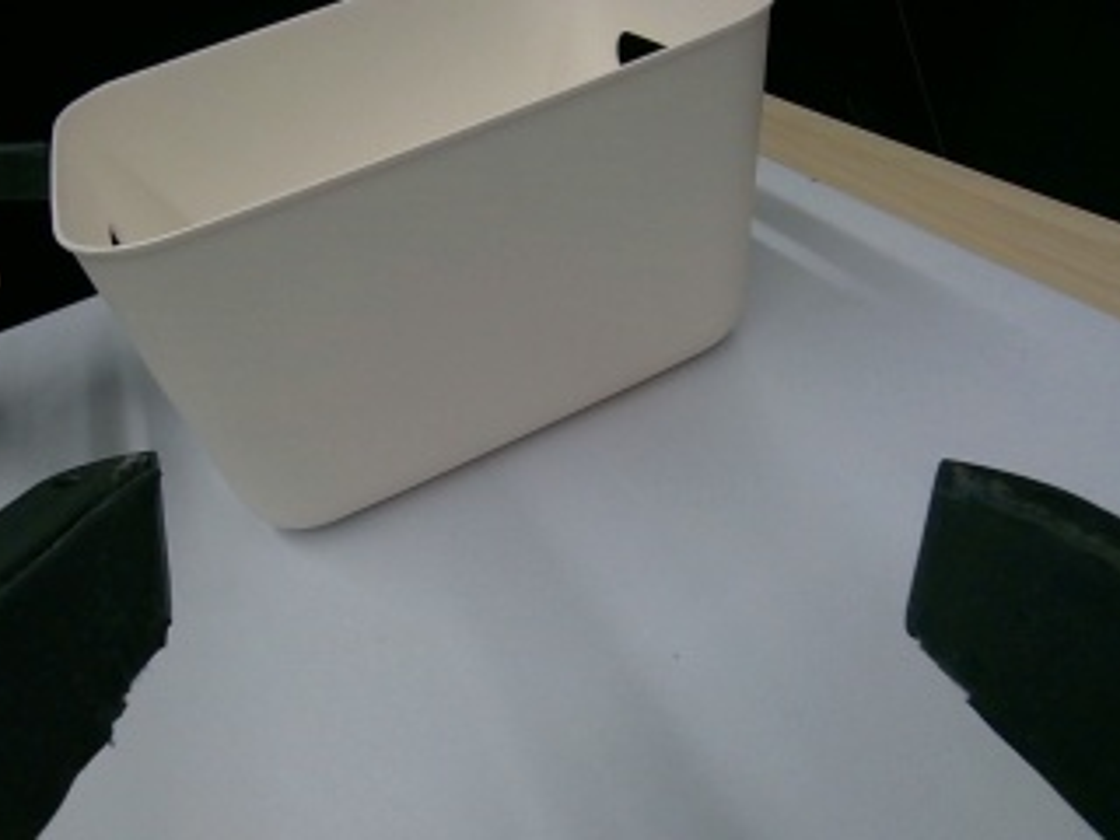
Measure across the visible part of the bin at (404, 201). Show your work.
Actual span: about 22.9 cm
Edge pixels: (127, 334), (759, 114)
Span in pixels = sqrt((759 - 127)^2 + (334 - 114)^2) = 669 px
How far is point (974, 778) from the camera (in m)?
0.20
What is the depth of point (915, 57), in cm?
111.1
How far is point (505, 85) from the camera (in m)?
0.41
